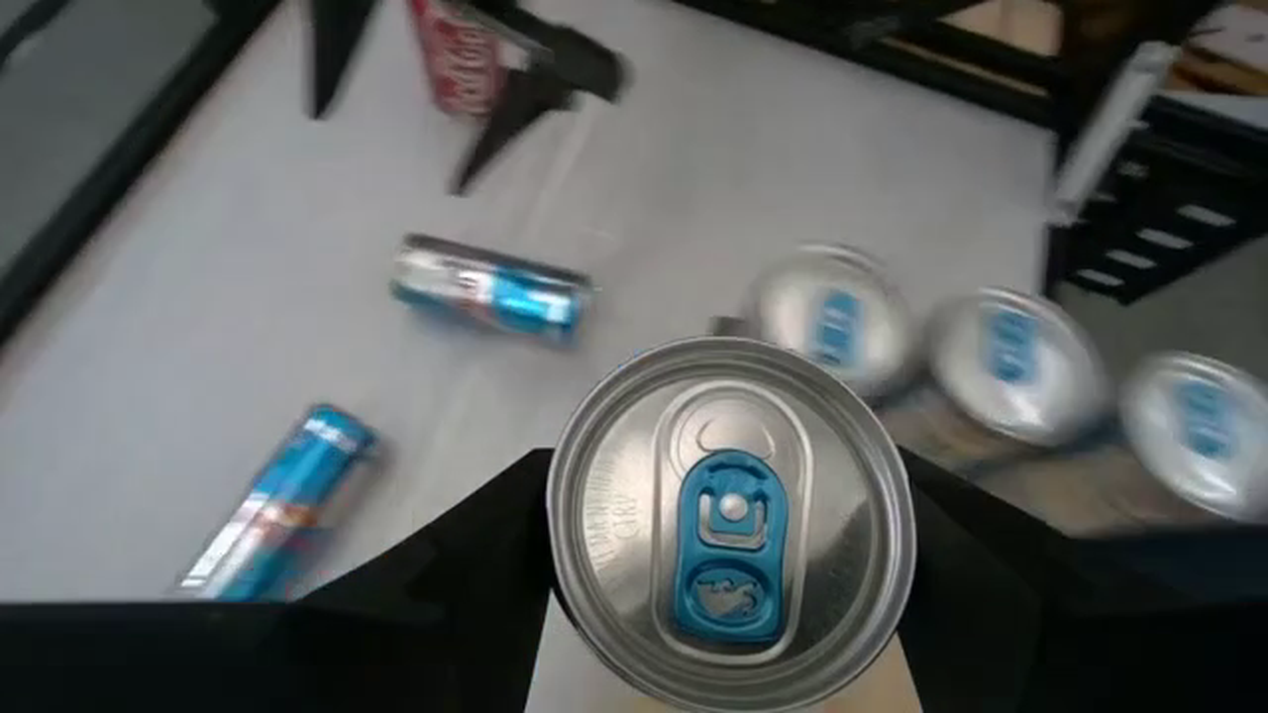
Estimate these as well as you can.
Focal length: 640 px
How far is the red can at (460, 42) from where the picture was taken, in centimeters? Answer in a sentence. The red can at (460, 42) sits 47 centimeters from the camera.
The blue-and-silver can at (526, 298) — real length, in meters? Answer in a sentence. The estimated length of the blue-and-silver can at (526, 298) is 0.13 meters.
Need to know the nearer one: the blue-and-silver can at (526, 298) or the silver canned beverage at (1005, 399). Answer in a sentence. Of the blue-and-silver can at (526, 298) and the silver canned beverage at (1005, 399), the lower depth value goes to the silver canned beverage.
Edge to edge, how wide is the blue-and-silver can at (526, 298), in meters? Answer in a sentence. The width across the blue-and-silver can at (526, 298) works out to 0.05 meters.
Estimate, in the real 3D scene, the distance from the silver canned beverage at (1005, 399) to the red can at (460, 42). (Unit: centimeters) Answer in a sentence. In the real scene, the silver canned beverage at (1005, 399) and the red can at (460, 42) are separated by 44 centimeters, point to point.
